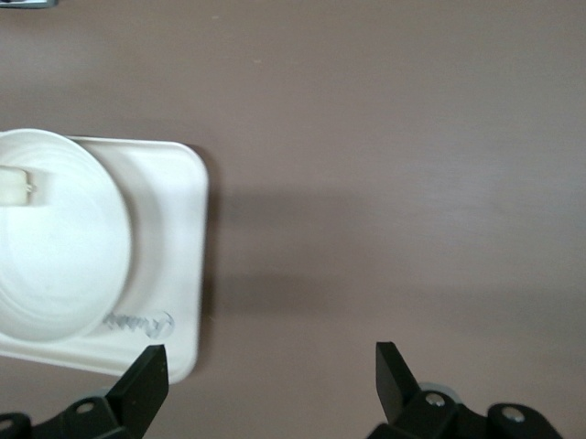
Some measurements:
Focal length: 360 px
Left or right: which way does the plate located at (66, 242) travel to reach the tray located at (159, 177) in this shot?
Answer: right
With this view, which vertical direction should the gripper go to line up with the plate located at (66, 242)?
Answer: up
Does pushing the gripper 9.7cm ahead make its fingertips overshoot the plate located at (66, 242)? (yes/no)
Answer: no
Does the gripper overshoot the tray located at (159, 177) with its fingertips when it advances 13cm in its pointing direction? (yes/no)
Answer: no
